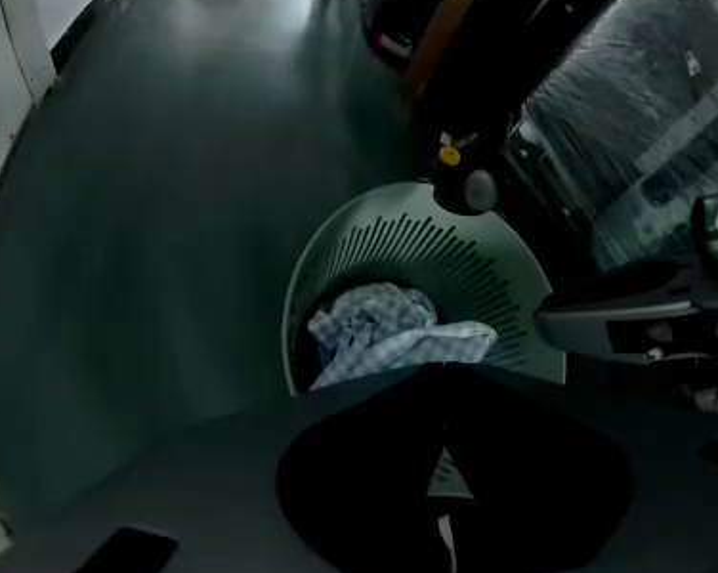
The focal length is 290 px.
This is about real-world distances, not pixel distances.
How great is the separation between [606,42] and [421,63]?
0.631 m

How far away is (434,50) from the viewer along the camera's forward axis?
0.688 meters

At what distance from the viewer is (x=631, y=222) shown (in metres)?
0.359

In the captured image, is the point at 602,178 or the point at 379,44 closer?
the point at 602,178

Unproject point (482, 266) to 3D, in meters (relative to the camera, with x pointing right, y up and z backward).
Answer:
(0.189, 0.027, -0.421)

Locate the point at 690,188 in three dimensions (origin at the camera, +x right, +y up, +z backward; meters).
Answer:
(0.510, 0.131, -0.246)

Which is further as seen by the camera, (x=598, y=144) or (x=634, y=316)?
(x=598, y=144)

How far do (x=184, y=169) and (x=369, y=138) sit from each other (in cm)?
48.4

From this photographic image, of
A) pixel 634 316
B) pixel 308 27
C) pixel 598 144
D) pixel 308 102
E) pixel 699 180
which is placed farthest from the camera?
pixel 308 27

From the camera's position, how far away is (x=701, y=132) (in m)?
0.196

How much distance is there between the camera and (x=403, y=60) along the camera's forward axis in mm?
937

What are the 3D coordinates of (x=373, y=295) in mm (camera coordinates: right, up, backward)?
(23, -15, -492)

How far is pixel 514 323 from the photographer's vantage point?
0.389 m

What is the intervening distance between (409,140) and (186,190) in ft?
2.030

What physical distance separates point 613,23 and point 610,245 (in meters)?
0.429

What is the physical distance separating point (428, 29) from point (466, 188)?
560 millimetres

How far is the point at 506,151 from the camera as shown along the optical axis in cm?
56.4

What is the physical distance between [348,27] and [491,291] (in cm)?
130.4

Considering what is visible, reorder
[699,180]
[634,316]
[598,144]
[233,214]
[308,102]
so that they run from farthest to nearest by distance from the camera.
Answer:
[308,102] → [233,214] → [598,144] → [699,180] → [634,316]

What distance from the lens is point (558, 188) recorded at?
0.472 meters

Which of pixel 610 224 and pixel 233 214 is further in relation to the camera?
pixel 233 214

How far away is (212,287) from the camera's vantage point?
53.6 centimetres

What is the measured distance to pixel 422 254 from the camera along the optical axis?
47.7 centimetres
